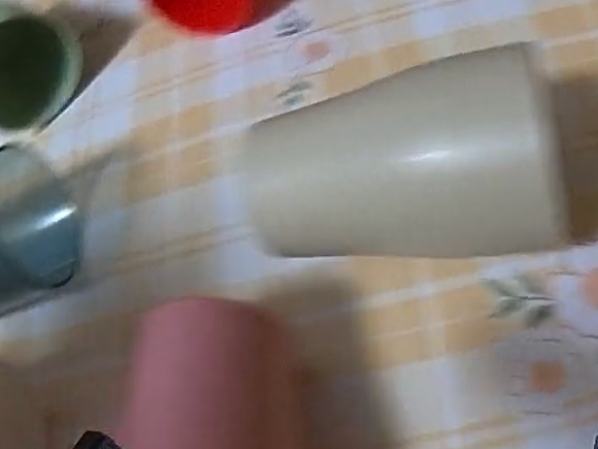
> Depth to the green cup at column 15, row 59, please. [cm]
approximately 34.5cm
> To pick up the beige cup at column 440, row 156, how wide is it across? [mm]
approximately 61mm
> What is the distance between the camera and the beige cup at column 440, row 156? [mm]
approximately 189mm
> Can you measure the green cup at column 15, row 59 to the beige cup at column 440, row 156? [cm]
approximately 30.1cm
